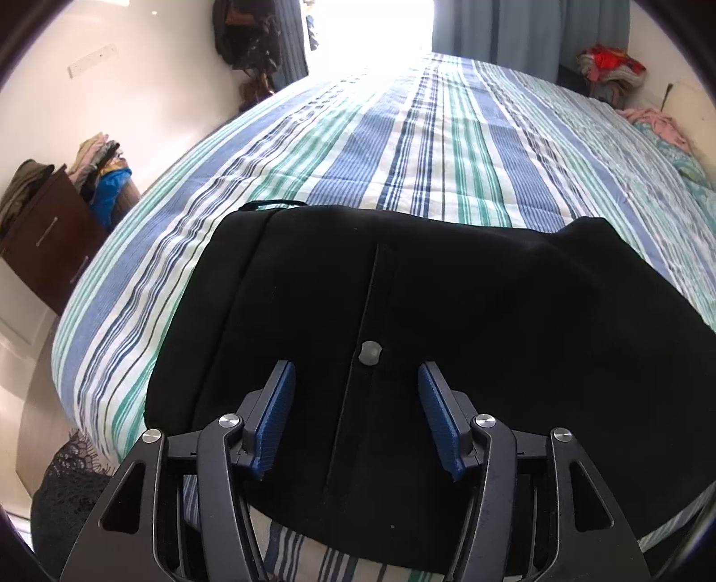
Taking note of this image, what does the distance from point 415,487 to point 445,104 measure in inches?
22.99

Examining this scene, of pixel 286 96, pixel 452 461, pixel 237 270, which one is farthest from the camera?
pixel 286 96

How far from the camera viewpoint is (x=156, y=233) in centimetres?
24.3

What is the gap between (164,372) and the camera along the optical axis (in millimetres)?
110

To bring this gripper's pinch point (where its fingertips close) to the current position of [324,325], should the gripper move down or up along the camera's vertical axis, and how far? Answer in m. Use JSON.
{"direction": "up", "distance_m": 0.021}

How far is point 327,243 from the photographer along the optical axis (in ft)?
0.45

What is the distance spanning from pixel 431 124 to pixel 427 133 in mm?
43

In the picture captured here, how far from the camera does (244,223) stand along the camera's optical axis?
14.5 cm

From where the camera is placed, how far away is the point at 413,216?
151 millimetres

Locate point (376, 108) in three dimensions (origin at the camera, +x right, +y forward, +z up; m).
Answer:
(0.038, 0.404, 0.329)

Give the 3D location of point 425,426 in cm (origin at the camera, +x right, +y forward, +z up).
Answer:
(2.9, 10.4, -5.5)

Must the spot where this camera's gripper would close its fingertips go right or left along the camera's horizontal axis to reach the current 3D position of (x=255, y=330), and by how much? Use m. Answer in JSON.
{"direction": "left", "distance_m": 0.045}

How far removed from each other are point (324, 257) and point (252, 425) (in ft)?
0.28

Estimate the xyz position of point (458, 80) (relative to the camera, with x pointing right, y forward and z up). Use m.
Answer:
(0.304, 0.589, 0.636)

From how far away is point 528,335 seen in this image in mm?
118

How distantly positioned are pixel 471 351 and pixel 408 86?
2.155 feet

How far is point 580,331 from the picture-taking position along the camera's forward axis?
0.371 feet

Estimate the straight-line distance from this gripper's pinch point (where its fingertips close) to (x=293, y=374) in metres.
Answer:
0.03

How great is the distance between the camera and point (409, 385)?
4.45 inches

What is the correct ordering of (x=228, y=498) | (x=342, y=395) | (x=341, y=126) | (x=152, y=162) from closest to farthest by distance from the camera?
1. (x=228, y=498)
2. (x=342, y=395)
3. (x=341, y=126)
4. (x=152, y=162)

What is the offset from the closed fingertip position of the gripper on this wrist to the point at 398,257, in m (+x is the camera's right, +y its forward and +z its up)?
(0.022, 0.007, 0.054)

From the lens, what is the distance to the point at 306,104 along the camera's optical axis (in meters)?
0.45

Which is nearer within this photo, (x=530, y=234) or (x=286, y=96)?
(x=530, y=234)

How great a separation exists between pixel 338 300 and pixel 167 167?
2018 mm

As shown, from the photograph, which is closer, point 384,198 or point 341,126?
point 384,198

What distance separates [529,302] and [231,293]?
0.499 feet

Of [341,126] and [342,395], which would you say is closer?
[342,395]
